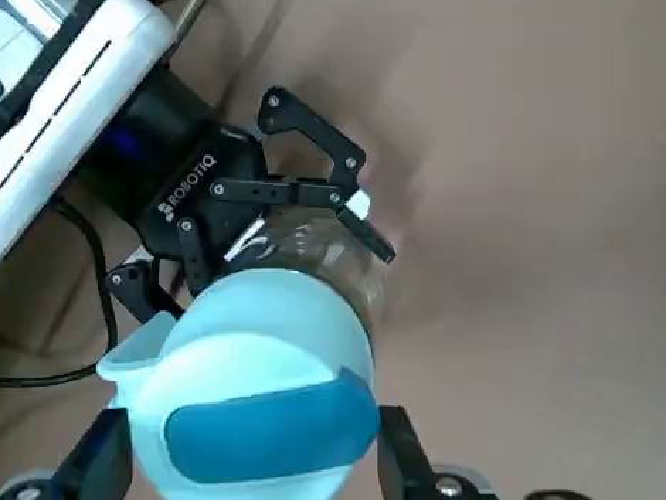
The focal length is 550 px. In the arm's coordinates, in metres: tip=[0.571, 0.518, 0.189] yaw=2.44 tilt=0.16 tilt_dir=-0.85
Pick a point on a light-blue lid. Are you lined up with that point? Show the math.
Light-blue lid: pixel (255, 363)
Where the gripper would land: (256, 422)
Error right in the picture ≈ 0.005 m
Error up in the picture ≈ 0.024 m
Picture right, in the arm's axes = (cos(yaw), sin(yaw)) = (cos(2.44), sin(2.44)) = (-0.764, 0.645)
Picture up, in the arm's axes = (-sin(yaw), cos(yaw)) = (-0.645, -0.764)
Move = error right × picture right + error up × picture up = 0.005 × (-0.764, 0.645) + 0.024 × (-0.645, -0.764) = (-0.019, -0.015) m
Target = tip + move = (0.571, 0.518) + (-0.019, -0.015) = (0.552, 0.503) m
Length of the move = √((-0.019)² + (-0.015)²) = 0.024 m
Lined up (within 0.02 m)? 0.024 ≥ 0.02, so no
